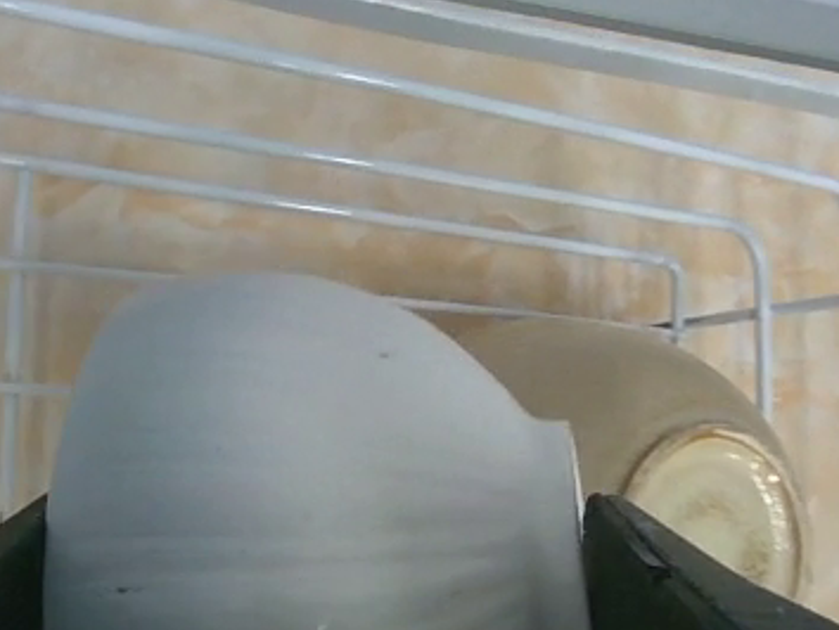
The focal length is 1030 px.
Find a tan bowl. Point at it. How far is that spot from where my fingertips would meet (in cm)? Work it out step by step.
Where the fingertips would meet: pixel (334, 521), depth ≈ 14.9 cm
Tan bowl: pixel (676, 441), depth ≈ 22.0 cm
Forward = object depth - fingertip depth = 22.0 - 14.9 = 7.1 cm
Right of the fingertips ≈ 7.3 cm
Down from the fingertips ≈ -0.8 cm
Total distance = sqrt(forward^2 + right^2 + down^2) = sqrt(7.1^2 + 7.3^2 + (-0.8)^2) = 10.2 cm
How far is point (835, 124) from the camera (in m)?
0.38
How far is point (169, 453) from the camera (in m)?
0.13
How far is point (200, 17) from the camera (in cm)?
27.7
